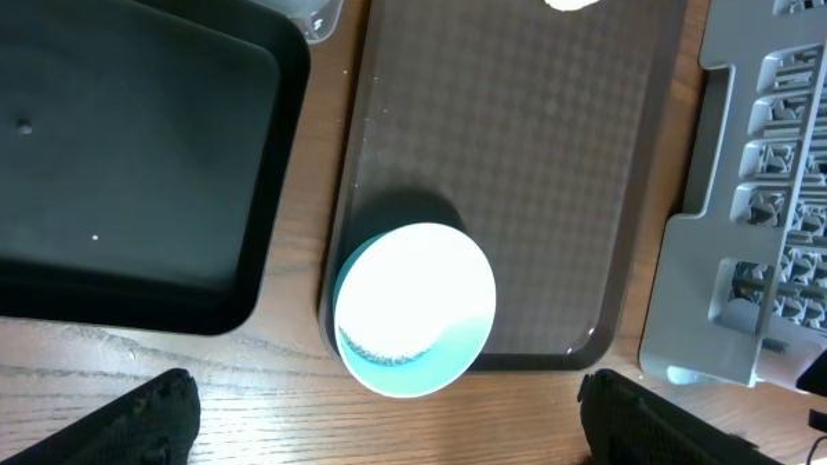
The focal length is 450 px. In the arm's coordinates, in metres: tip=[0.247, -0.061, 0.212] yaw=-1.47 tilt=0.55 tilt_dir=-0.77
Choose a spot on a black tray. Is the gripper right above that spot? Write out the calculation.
Black tray: pixel (123, 105)
Going straight down, the gripper lands at: (246, 251)
Error right in the picture ≈ -0.066 m
Error up in the picture ≈ 0.087 m
Picture right, in the arm's axes = (cos(yaw), sin(yaw)) = (cos(-1.47), sin(-1.47)) = (0.101, -0.995)
Picture up, in the arm's axes = (-sin(yaw), cos(yaw)) = (0.995, 0.101)
Move = error right × picture right + error up × picture up = -0.066 × (0.101, -0.995) + 0.087 × (0.995, 0.101) = (0.080, 0.074) m
Goal = tip + move = (0.247, -0.061) + (0.080, 0.074) = (0.327, 0.013) m
Length of the move = √(0.080² + 0.074²) = 0.109 m
Lined up (within 0.02 m)? 0.109 ≥ 0.02, so no
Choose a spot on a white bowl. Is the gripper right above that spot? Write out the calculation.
White bowl: pixel (414, 291)
Going straight down, the gripper lands at: (246, 251)
Error right in the picture ≈ 0.118 m
Error up in the picture ≈ -0.036 m
Picture right, in the arm's axes = (cos(yaw), sin(yaw)) = (cos(-1.47), sin(-1.47)) = (0.101, -0.995)
Picture up, in the arm's axes = (-sin(yaw), cos(yaw)) = (0.995, 0.101)
Move = error right × picture right + error up × picture up = 0.118 × (0.101, -0.995) + (-0.036) × (0.995, 0.101) = (-0.024, -0.121) m
Goal = tip + move = (0.247, -0.061) + (-0.024, -0.121) = (0.223, -0.182) m
Length of the move = √((-0.024)² + (-0.121)²) = 0.123 m
Lined up (within 0.02 m)? 0.123 ≥ 0.02, so no
